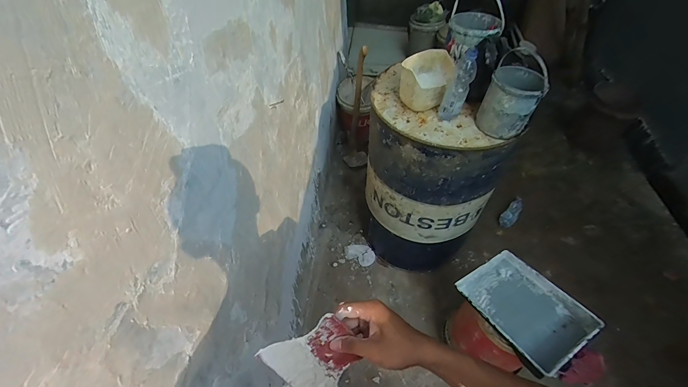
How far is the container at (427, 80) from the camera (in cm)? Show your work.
Endpoints: (427, 49), (427, 109)
True size ≈ 21.1 cm
Size in the image = 109 − 49 = 60 px
Focal length ≈ 310 px
Distance from the camera = focal length × true size ÷ size in the image = 310 × 21.1 ÷ 60 = 109.0 cm
